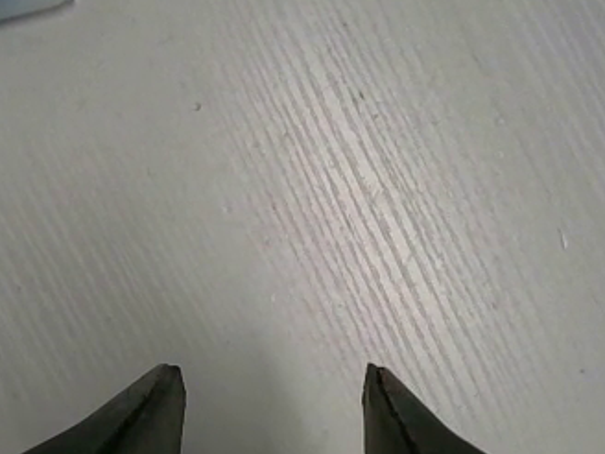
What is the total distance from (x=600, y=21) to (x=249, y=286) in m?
0.15

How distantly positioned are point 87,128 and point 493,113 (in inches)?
5.26

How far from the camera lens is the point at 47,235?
233 mm

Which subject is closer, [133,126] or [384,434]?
[384,434]

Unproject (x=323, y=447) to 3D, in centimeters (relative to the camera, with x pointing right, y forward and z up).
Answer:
(0.7, 23.0, -7.2)

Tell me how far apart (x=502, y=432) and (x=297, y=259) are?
3.50 inches

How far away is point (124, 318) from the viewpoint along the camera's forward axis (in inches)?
9.12

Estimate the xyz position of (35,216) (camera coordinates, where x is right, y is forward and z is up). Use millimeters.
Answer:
(-86, 234, 3)

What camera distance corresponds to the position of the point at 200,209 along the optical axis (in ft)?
0.78

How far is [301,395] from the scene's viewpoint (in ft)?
0.76

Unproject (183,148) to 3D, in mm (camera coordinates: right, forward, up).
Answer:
(-39, 239, 25)

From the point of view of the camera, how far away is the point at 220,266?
0.771 ft

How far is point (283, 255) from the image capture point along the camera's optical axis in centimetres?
23.7

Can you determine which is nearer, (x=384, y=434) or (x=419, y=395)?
(x=384, y=434)

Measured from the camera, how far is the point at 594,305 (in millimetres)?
240

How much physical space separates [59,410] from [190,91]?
112 mm

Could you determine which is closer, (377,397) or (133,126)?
(377,397)

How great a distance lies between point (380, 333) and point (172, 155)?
0.09 metres

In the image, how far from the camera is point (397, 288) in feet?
0.78

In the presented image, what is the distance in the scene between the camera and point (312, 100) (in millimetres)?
243

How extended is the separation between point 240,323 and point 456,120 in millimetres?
98
